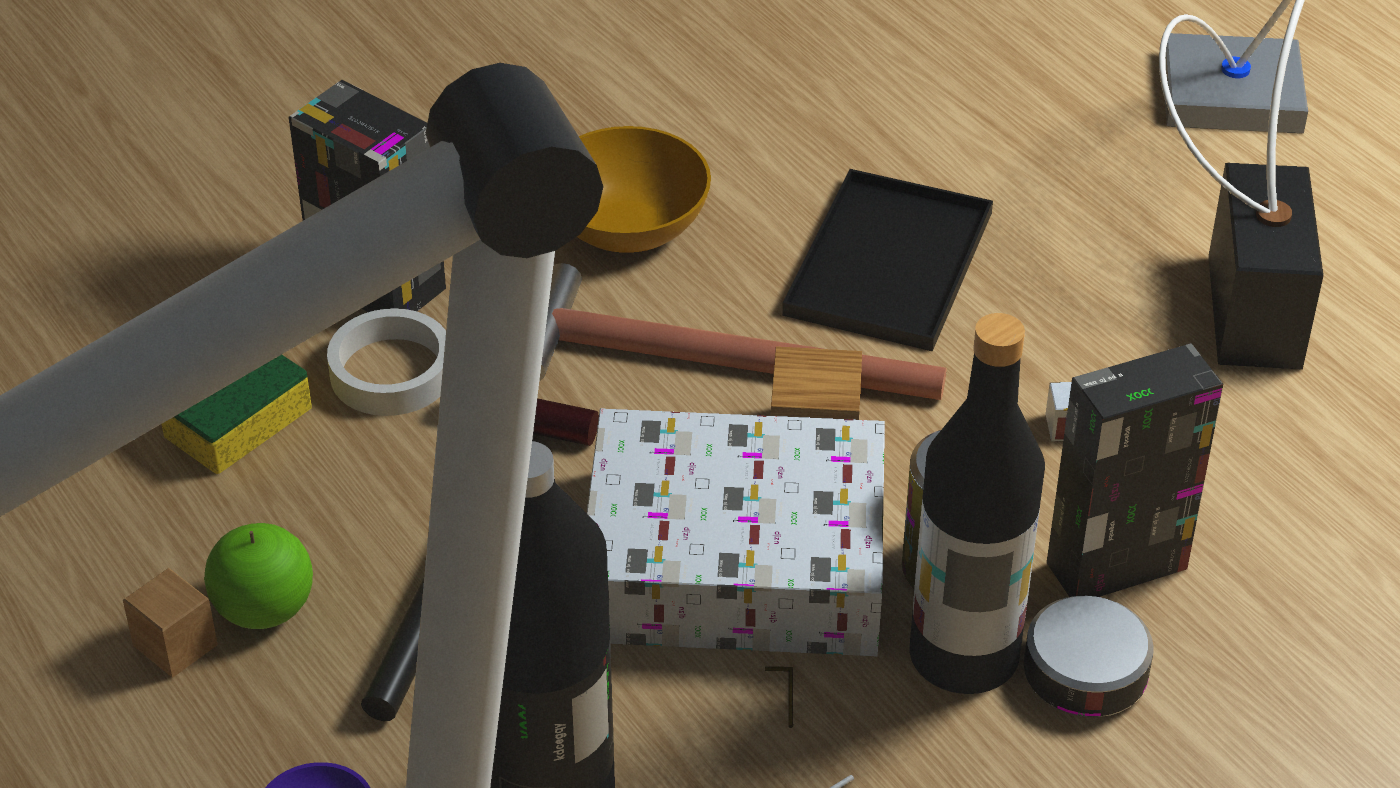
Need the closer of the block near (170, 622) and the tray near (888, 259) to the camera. block
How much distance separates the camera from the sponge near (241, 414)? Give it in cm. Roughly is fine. 191
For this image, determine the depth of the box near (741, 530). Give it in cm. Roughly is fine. 179
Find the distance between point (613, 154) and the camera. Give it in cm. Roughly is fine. 215
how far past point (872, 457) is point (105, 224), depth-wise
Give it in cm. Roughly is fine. 28
